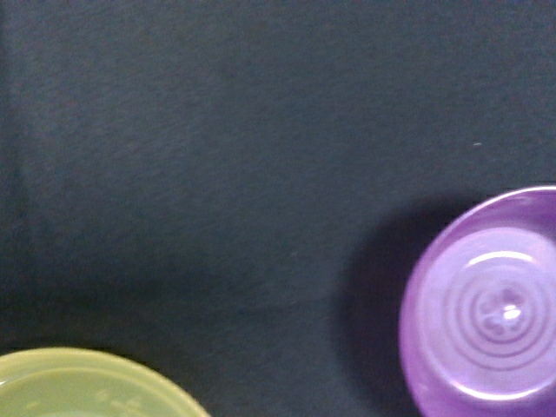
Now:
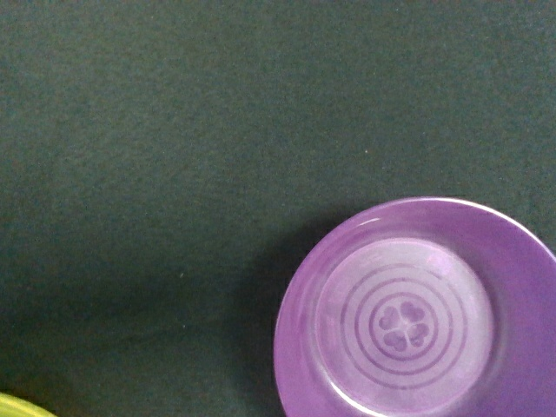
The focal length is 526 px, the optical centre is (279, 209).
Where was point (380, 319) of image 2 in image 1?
[481, 304]
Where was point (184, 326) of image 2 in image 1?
[293, 302]
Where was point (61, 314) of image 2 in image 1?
[177, 286]
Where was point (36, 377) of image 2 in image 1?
[150, 344]
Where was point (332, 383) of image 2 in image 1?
[434, 363]
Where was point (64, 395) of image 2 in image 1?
[177, 362]
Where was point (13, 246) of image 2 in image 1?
[134, 219]
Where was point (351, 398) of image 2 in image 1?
[450, 376]
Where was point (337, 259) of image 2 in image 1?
[445, 245]
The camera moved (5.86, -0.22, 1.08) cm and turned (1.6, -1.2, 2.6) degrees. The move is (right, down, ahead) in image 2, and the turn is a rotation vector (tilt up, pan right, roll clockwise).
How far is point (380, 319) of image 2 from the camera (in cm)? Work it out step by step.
In image 1: (481, 304)
Lens distortion: small
With the camera's turn undone = (481, 304) rotated by (-1.6, 1.2, -2.6) degrees = (499, 310)
Shift in x = 499 - 380 = 119 px
Pixels from centre = 499 - 279 = 220 px
Depth = (focal length * move right - pixels from centre * move ahead) / shift = (526 * 5.86 - 220 * 1.08) / 119 = (3082.36 - 237.6) / 119 = 2844.76 / 119 = 23.9 cm
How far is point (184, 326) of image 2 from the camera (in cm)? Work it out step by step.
In image 1: (293, 302)
Lens distortion: small
With the camera's turn undone = (293, 302) rotated by (-1.6, 1.2, -2.6) degrees = (309, 316)
Shift in x = 309 - 184 = 125 px
Pixels from centre = 309 - 279 = 30 px
Depth = (focal length * move right - pixels from centre * move ahead) / shift = (526 * 5.86 - 30 * 1.08) / 125 = (3082.36 - 32.4) / 125 = 3049.96 / 125 = 24.4 cm
